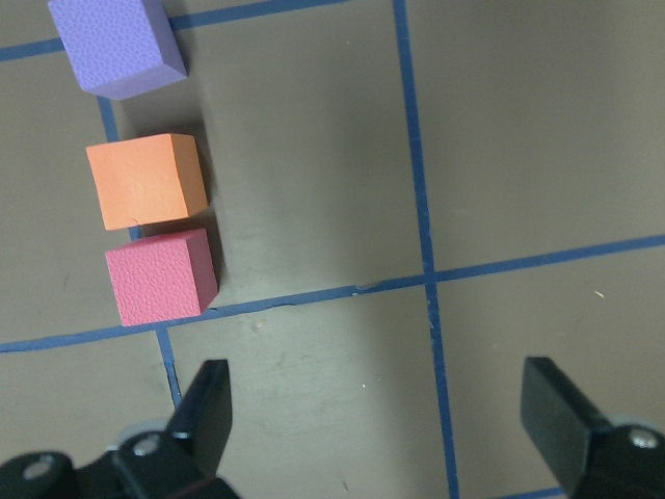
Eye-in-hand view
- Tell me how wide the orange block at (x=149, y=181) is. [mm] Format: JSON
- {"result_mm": 76}
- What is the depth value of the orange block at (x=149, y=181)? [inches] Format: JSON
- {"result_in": 13.6}
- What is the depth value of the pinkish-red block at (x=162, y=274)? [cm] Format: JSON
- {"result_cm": 35.7}
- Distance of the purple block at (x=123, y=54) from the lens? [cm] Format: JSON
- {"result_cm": 32.0}
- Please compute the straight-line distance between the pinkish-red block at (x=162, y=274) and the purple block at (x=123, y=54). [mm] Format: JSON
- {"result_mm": 153}
